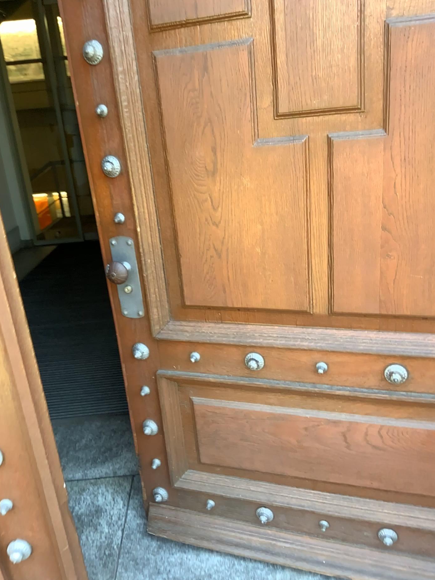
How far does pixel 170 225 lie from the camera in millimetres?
1503

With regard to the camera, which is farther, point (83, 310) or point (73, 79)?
point (83, 310)

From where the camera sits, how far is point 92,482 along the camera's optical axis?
2226mm

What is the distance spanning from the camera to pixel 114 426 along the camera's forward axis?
2.64 metres

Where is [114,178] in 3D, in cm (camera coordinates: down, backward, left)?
(-33, -149, 30)

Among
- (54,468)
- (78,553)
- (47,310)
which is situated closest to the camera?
(54,468)

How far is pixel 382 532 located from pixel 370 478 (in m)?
0.20

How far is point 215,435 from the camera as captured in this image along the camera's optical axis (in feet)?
5.66

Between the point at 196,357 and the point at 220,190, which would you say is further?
the point at 196,357

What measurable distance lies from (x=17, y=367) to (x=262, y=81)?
0.90m

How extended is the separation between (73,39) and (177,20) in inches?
12.1

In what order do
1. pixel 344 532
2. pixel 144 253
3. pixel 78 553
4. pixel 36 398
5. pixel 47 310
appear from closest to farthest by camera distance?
pixel 36 398
pixel 78 553
pixel 144 253
pixel 344 532
pixel 47 310

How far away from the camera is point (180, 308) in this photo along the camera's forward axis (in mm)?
1591

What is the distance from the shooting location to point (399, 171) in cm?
123

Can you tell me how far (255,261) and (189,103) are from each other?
463mm

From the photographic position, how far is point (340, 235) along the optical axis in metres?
1.34

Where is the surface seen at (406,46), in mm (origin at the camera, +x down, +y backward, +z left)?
(-546, -1136, -423)

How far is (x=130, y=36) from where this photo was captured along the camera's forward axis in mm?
1333

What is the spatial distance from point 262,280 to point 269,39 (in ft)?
2.04

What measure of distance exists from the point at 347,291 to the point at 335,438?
1.58ft

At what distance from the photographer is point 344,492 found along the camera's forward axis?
5.35ft

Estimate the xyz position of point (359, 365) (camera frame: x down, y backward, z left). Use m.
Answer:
(0.21, -1.43, -0.40)

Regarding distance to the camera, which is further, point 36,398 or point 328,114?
point 328,114
